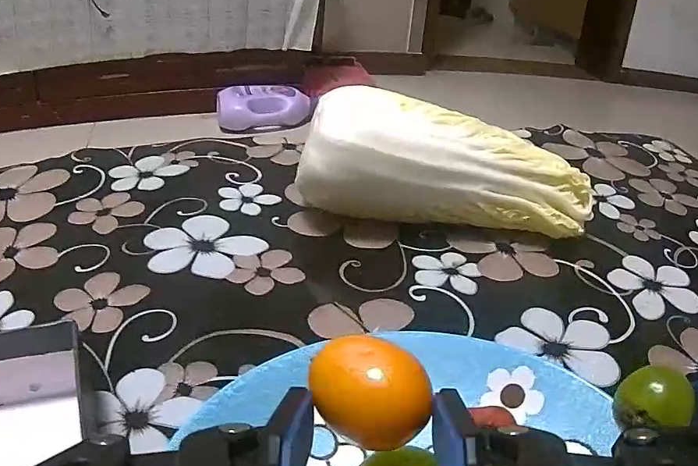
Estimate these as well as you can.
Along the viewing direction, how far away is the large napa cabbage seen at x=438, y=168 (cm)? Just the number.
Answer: 35.9
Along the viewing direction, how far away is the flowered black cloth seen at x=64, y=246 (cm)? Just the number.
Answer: 34.5
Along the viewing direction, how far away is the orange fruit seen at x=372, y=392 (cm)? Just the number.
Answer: 15.1
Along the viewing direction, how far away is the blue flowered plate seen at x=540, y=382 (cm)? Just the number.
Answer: 24.8
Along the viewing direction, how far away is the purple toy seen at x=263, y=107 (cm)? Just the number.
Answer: 158.7
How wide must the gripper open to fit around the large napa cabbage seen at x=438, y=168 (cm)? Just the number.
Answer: 7.4
